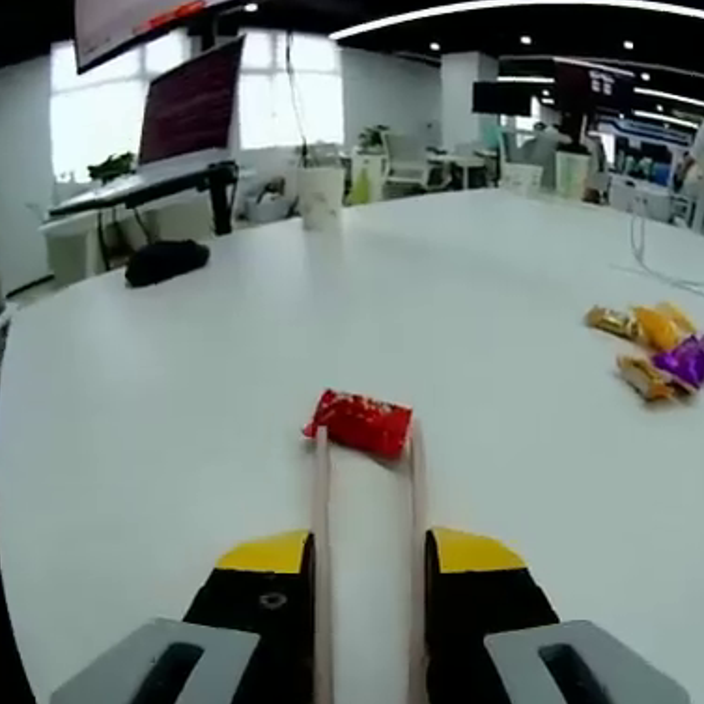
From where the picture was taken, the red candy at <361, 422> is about 6.3 in away.
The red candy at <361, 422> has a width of 0.9 in.
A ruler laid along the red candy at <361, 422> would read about 1.5 in.
